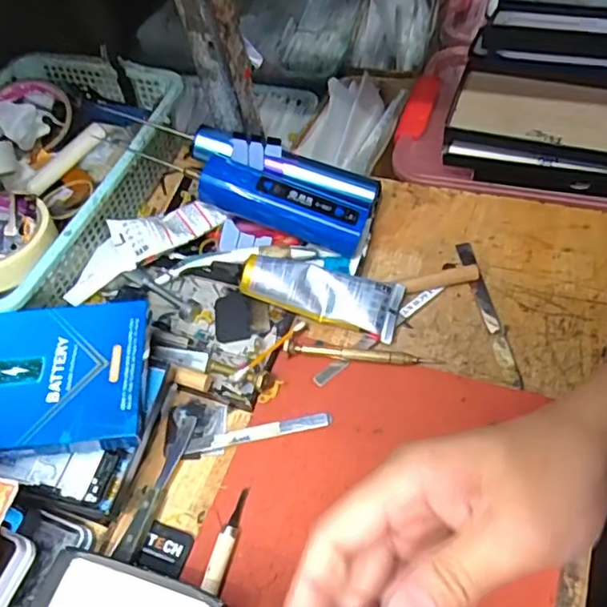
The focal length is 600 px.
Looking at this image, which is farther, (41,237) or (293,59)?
(293,59)

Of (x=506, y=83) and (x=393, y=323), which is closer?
(x=393, y=323)

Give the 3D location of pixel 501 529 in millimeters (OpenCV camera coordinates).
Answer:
(74, 84, 223)

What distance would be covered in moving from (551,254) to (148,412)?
312mm

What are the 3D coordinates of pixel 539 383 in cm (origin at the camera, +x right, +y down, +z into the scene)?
(15.6, 5.3, 39.7)

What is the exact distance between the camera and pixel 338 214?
452mm

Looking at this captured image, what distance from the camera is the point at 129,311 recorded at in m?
0.400

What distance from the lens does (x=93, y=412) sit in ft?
1.173

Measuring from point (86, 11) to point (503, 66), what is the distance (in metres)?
0.515

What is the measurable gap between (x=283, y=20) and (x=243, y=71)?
1.386 ft

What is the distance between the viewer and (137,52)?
80.2 centimetres

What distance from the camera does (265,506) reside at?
1.218 feet

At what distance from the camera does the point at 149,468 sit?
0.401 m

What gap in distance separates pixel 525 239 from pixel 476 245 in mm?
37

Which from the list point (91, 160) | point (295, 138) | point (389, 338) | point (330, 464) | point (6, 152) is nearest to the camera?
point (330, 464)

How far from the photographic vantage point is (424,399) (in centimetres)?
39.8

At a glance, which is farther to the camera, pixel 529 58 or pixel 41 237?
pixel 529 58

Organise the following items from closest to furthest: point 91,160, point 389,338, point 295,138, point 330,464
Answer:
point 330,464 → point 389,338 → point 91,160 → point 295,138

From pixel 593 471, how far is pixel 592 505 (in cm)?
1.3

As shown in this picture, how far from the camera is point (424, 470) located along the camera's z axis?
23.8cm

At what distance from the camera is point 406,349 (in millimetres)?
423

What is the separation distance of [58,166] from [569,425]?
0.452 meters

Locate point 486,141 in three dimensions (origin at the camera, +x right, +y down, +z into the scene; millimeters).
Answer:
(154, -136, 504)
